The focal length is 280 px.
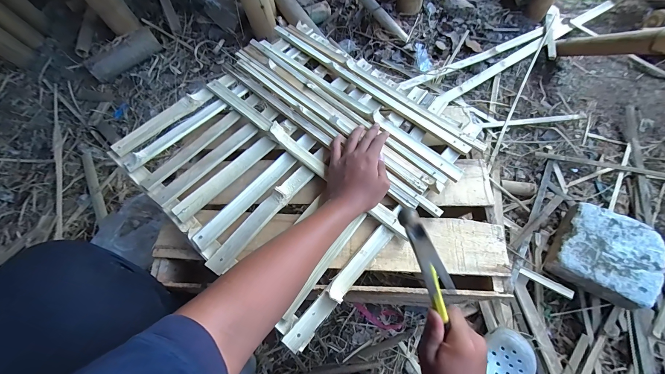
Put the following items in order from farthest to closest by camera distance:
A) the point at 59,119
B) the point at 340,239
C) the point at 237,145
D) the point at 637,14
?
the point at 637,14 > the point at 59,119 > the point at 237,145 > the point at 340,239

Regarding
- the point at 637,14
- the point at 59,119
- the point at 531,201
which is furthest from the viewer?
the point at 637,14

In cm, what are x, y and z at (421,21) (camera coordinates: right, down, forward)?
(34.1, -63.5, 107.9)

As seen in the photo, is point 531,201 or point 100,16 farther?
point 100,16

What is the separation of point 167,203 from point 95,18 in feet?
3.333

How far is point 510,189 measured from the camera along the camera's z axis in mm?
823

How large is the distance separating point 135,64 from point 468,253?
1.259m

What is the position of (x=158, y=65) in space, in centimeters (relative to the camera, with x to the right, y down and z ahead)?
(-65.5, -45.7, 106.3)

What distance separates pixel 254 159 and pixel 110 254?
0.259m

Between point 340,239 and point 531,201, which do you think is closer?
point 340,239

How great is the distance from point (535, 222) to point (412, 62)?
0.655 m

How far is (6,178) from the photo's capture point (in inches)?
35.91

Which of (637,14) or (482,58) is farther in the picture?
(637,14)

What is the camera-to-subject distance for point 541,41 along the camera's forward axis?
97.8 centimetres

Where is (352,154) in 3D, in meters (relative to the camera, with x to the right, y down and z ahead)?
(0.034, -0.055, 0.484)

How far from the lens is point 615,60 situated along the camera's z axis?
99.7cm

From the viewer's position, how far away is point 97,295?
37.2 cm

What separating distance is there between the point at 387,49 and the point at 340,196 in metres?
0.817

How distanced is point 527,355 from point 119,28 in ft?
5.151

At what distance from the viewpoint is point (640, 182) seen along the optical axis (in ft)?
2.653

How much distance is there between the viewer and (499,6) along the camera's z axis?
1084mm

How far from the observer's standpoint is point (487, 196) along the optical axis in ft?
1.615

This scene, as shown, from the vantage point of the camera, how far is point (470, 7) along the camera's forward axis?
1064mm
